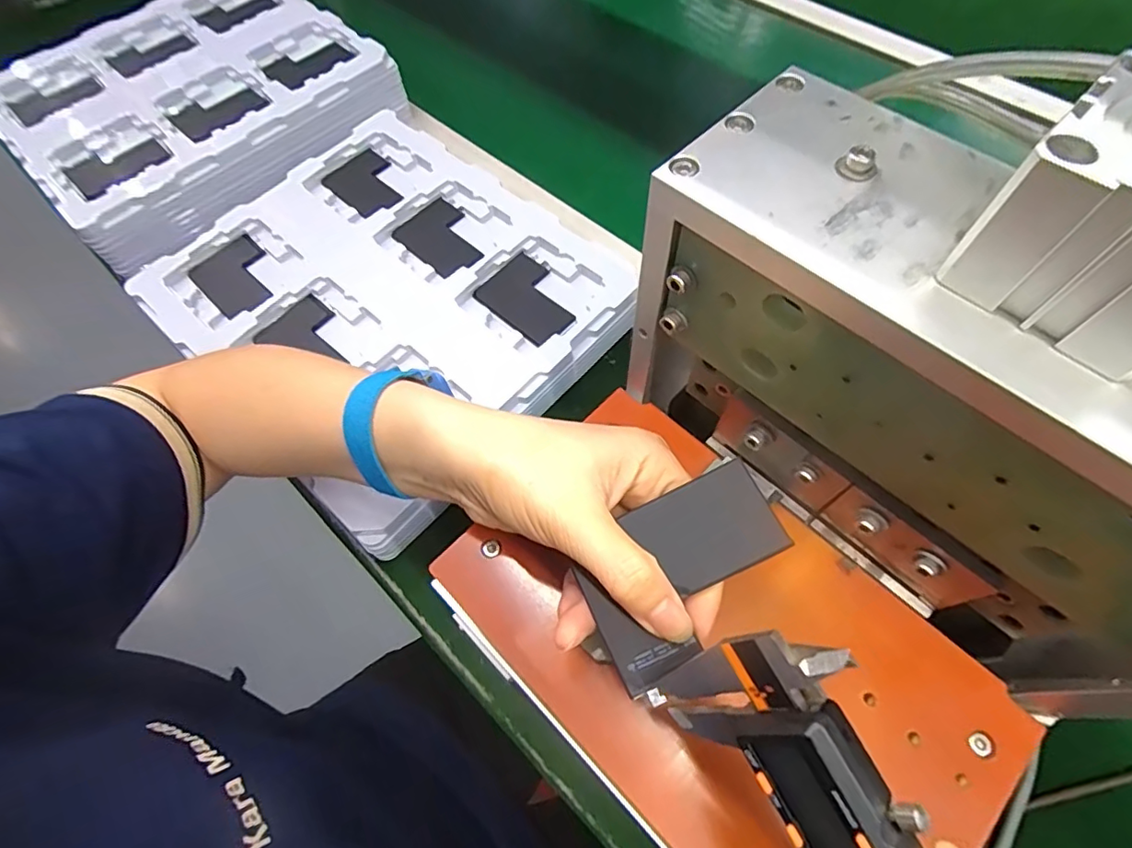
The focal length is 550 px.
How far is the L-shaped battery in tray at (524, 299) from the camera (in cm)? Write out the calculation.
Endpoints: (497, 271), (560, 333)
Actual size ≈ 6.9 cm
Size in pixels = √((560 - 497)² + (333 - 271)²) = 88 px
Depth = focal length × actual size / size in pixels = 550 × 6.9 / 88 = 43.1 cm
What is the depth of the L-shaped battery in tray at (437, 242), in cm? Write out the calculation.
Endpoints: (425, 206), (470, 266)
Actual size ≈ 6.3 cm
Size in pixels = √((470 - 425)² + (266 - 206)²) = 75 px
Depth = focal length × actual size / size in pixels = 550 × 6.3 / 75 = 46.2 cm
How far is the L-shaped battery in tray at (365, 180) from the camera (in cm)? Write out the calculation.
Endpoints: (336, 197), (389, 162)
Actual size ≈ 5.6 cm
Size in pixels = √((389 - 336)² + (197 - 162)²) = 64 px
Depth = focal length × actual size / size in pixels = 550 × 5.6 / 64 = 48.1 cm
